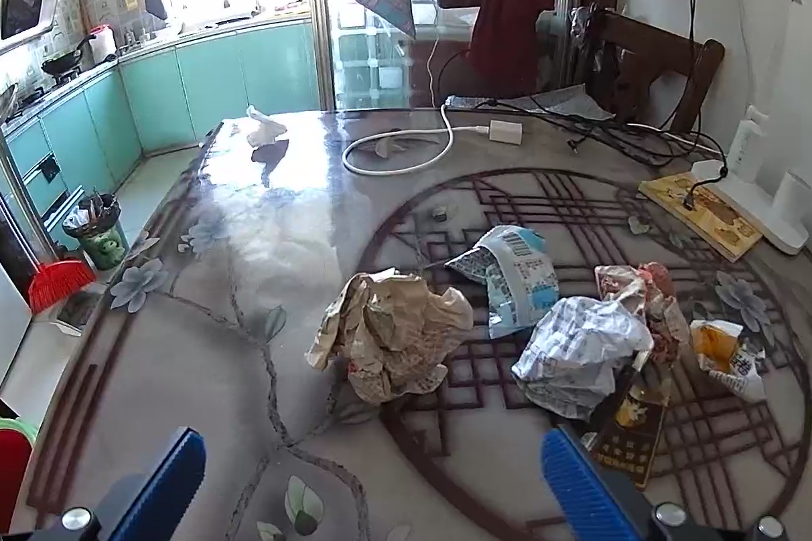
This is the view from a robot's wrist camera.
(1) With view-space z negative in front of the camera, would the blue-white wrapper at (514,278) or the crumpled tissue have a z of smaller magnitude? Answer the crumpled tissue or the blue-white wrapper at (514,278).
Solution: the blue-white wrapper
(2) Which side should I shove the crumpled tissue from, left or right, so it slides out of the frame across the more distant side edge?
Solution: left
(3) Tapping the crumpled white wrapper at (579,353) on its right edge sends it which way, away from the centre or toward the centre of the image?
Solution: toward the centre
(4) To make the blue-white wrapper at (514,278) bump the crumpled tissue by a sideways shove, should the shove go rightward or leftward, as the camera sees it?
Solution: leftward
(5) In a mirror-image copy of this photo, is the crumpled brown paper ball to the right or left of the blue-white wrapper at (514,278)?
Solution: right
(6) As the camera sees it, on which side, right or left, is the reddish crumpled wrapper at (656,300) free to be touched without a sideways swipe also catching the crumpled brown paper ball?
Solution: right
